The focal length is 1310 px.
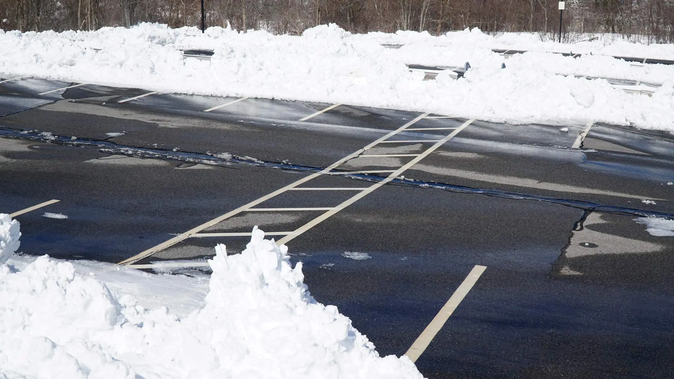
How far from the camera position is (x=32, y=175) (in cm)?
2200

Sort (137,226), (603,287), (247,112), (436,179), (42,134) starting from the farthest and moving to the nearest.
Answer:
(247,112), (42,134), (436,179), (137,226), (603,287)

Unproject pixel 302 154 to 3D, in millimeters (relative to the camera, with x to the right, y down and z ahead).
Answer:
(-671, -691, 25734)

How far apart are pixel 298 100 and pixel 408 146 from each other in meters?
9.97

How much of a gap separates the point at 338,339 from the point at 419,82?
29.3m

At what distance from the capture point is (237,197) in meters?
20.3

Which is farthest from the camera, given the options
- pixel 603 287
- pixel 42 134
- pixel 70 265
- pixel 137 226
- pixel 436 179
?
pixel 42 134

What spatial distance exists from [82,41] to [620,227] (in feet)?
161

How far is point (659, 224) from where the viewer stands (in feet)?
61.6

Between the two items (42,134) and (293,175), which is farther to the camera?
(42,134)

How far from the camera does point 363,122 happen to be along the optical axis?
31.8m

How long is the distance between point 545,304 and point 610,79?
35.5 m

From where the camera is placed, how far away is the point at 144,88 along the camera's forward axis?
39.3m

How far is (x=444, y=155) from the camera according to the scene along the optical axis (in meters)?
25.9

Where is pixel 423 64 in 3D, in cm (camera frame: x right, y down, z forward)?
(360, -522, 5466)

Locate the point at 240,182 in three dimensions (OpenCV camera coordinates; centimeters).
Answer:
(-160, -11, 2194)

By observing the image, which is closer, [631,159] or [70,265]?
[70,265]

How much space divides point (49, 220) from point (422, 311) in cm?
675

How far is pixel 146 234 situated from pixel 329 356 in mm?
8649

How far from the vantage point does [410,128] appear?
30687 mm

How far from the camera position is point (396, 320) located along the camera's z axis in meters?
12.6

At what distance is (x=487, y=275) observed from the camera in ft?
48.8

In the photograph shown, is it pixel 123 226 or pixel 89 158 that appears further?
pixel 89 158
